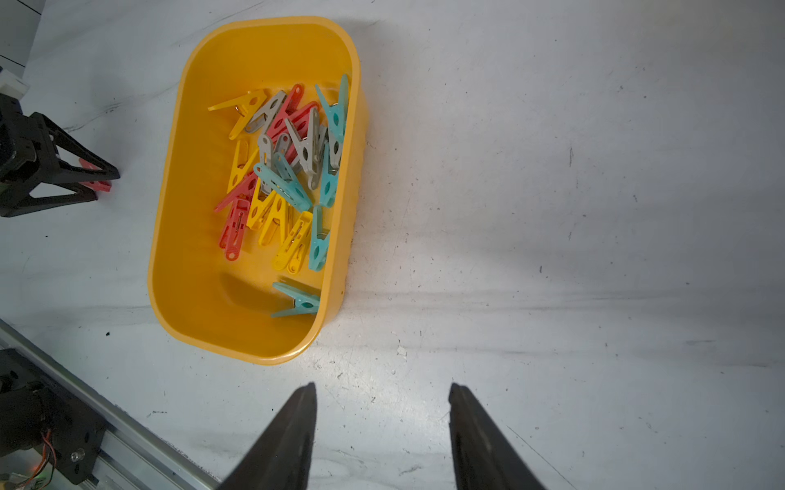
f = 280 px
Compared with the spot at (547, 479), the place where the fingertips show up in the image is higher.
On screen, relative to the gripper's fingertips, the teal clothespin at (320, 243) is higher.
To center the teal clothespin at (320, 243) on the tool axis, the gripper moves 60 mm to the left and 23 mm down.
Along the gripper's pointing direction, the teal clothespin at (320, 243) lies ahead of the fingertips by 161 mm.
